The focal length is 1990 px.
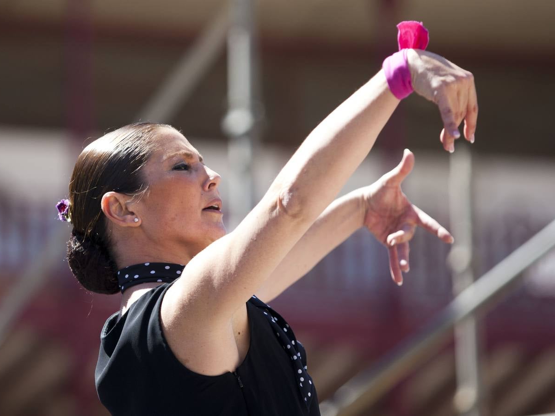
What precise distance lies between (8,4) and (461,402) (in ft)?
37.0

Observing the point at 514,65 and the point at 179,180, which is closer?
the point at 179,180

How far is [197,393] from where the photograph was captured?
10.8 feet

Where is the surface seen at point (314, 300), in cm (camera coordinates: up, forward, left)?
(-78, 1672, -31)

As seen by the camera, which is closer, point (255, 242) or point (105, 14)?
point (255, 242)

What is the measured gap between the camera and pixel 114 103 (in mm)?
21530

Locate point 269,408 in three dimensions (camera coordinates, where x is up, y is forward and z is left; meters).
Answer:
(-0.34, 3.38, 0.01)

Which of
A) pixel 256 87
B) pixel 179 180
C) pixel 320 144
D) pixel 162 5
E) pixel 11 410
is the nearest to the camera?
pixel 320 144

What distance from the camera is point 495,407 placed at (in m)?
17.6

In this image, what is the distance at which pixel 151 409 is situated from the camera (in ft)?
11.1

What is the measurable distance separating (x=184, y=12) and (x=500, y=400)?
5045 millimetres

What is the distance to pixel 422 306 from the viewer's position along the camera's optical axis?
56.2ft

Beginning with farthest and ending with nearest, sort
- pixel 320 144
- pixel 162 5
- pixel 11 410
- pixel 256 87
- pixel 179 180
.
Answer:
pixel 162 5, pixel 11 410, pixel 256 87, pixel 179 180, pixel 320 144

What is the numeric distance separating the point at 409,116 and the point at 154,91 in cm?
354

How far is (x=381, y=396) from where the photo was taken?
16.8 m

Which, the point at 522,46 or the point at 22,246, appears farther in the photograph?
the point at 522,46

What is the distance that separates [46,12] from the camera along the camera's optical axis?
19640mm

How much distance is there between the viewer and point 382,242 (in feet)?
13.5

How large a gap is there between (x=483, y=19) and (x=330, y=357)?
5109mm

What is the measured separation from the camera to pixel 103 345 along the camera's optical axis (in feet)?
11.7

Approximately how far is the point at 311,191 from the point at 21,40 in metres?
17.6

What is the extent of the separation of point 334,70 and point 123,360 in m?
18.5

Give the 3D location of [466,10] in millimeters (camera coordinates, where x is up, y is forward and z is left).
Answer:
(1970, 19860, -1887)
